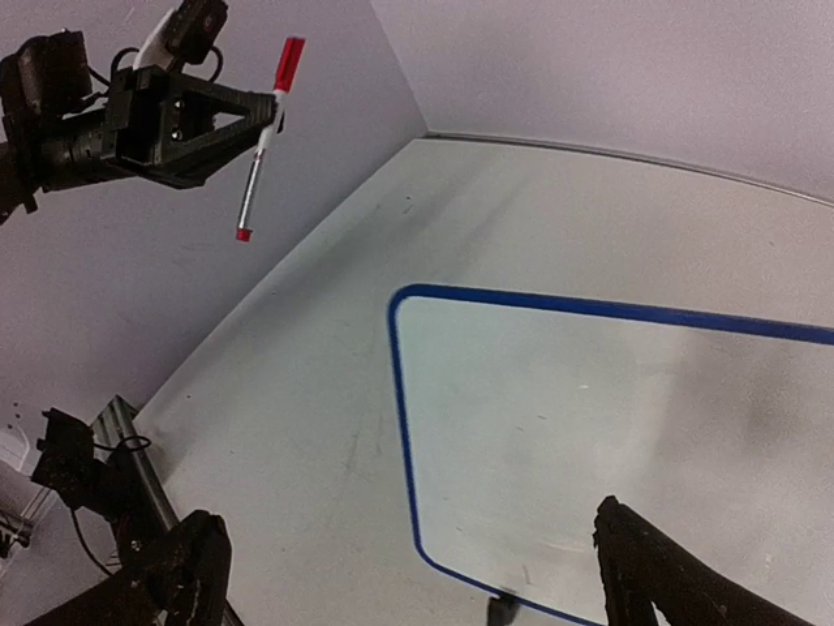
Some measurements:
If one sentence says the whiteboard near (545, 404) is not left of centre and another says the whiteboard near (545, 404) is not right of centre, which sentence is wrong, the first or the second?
The second.
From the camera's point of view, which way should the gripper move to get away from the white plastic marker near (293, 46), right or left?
Right.
